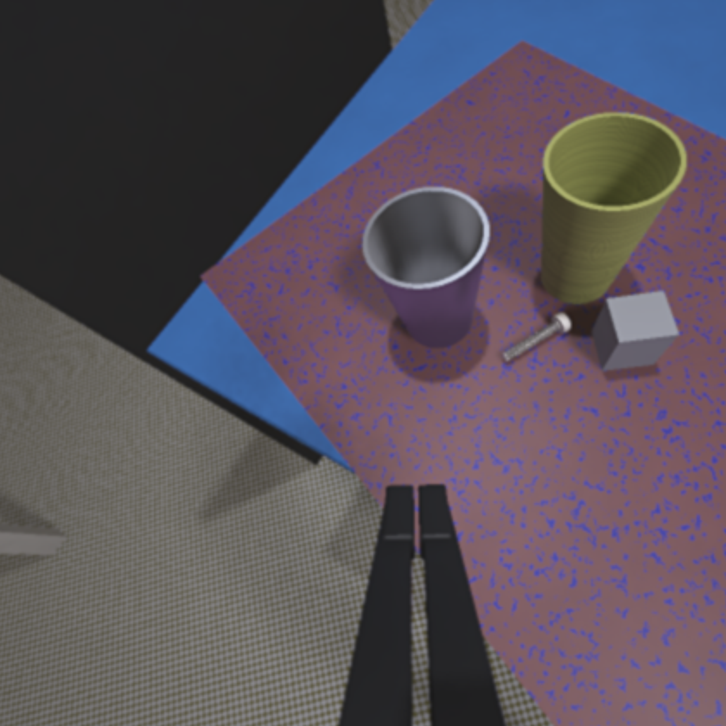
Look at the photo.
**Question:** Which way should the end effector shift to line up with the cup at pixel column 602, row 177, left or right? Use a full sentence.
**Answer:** Compared with the jaws, the cup at pixel column 602, row 177 is off to the right.

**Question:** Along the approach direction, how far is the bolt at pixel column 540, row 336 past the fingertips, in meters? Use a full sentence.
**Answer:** Projected onto the approach axis, the distance from the fingertips to the bolt at pixel column 540, row 336 comes to 0.210 m.

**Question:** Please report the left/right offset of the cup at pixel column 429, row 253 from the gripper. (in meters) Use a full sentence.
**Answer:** Relative to the jaws, the side-to-side position of the cup at pixel column 429, row 253 is 0.014 m right.

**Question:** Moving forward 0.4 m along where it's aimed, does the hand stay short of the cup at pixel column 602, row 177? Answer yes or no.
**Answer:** no

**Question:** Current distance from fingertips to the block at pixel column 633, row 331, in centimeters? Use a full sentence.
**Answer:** The block at pixel column 633, row 331 lies roughly 22.1 cm from the fingertips.

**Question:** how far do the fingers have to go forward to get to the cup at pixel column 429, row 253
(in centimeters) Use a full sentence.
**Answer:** The approach depth from the fingertips to the cup at pixel column 429, row 253 is about 23.9 cm.

